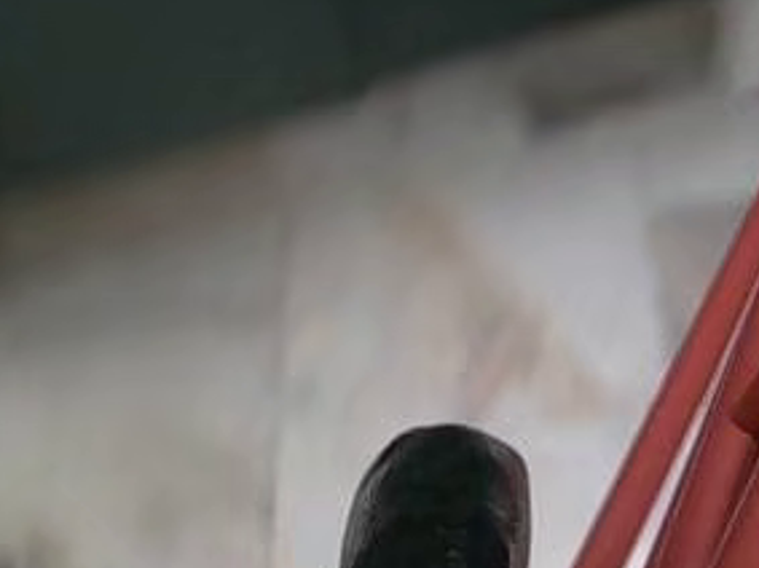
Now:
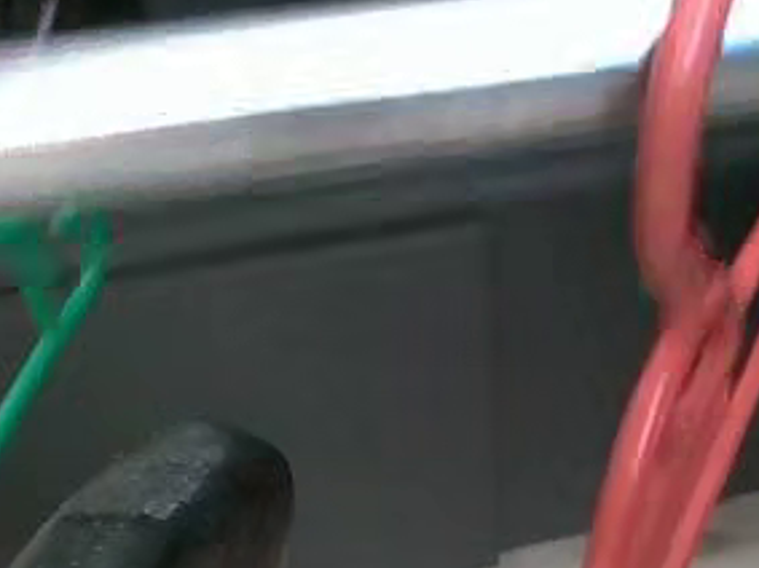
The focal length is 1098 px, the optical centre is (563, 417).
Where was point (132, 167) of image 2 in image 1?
out of view
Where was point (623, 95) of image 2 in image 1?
out of view
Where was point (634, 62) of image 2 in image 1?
out of view
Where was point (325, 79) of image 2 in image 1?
out of view
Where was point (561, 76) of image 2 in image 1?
out of view
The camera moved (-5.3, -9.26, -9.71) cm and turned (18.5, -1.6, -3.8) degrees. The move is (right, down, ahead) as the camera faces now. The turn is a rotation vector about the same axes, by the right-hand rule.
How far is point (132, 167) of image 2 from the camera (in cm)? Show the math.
Same point in image 1: out of view, so can't triangulate
Depth by eye: about 14.8 cm
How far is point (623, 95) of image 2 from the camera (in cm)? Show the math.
Same point in image 1: out of view, so can't triangulate
Depth by eye: about 15.6 cm
